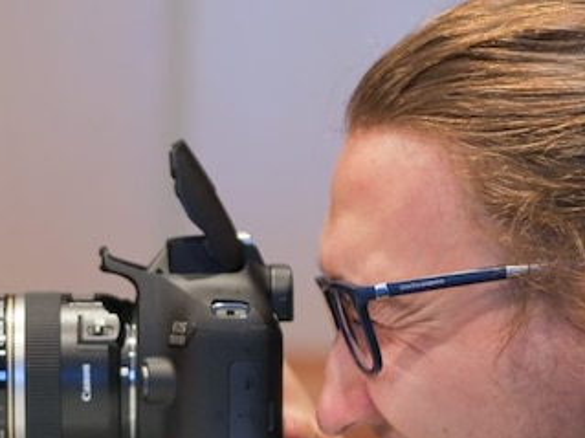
Distance of the blue-framed eyeglasses located at [362, 299] from the lens? Round it. 1.4 m
